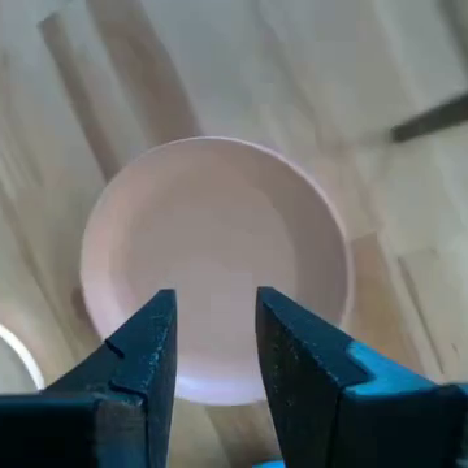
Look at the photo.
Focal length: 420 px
How far apart are the fingertips and the pink plate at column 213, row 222 in mm?
approximately 214 millimeters

